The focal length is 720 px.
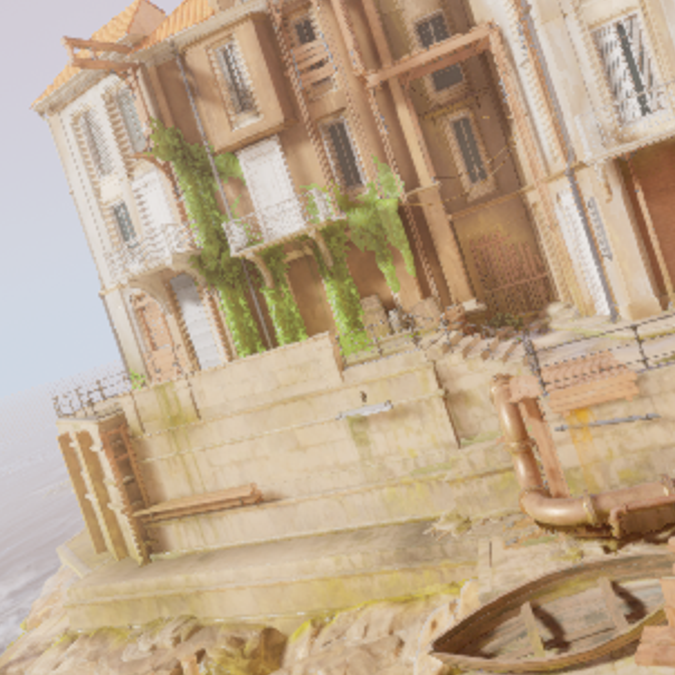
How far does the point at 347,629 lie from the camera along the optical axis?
18.7 metres

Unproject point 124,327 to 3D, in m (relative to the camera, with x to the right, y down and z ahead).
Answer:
(-9.17, -0.45, 29.50)

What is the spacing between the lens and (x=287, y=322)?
26287mm

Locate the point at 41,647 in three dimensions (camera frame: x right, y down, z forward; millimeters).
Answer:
(-10404, 10775, 24065)

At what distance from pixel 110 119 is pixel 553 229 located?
17.1m

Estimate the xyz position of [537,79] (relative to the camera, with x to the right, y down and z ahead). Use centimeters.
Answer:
(546, -726, 2071)

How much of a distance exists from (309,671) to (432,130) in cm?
1840

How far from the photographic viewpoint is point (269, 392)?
2174cm

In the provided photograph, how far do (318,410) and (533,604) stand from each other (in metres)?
8.24

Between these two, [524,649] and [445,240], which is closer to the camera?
[524,649]

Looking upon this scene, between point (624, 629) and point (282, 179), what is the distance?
1803 centimetres

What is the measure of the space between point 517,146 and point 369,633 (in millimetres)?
16599

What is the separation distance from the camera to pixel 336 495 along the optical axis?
21160 mm

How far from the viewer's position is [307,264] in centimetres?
2623

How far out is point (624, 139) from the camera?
798 inches

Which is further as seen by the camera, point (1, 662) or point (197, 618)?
point (1, 662)

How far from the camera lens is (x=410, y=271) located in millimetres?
24927

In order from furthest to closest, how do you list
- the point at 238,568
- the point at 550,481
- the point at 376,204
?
the point at 376,204, the point at 238,568, the point at 550,481

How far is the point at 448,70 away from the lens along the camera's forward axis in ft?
86.5

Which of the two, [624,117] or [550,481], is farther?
[624,117]

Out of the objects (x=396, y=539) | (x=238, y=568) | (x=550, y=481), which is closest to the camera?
(x=550, y=481)

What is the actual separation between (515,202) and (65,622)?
22015mm

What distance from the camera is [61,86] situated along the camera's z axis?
90.8ft
